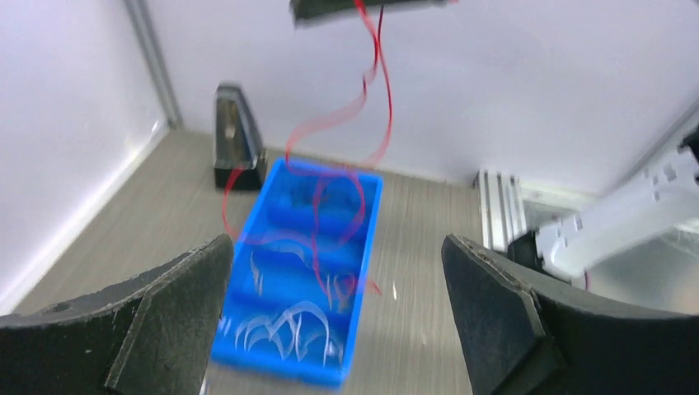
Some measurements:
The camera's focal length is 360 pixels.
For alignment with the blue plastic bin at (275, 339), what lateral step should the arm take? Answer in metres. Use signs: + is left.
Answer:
+0.104
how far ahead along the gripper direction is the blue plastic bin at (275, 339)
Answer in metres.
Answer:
0.094
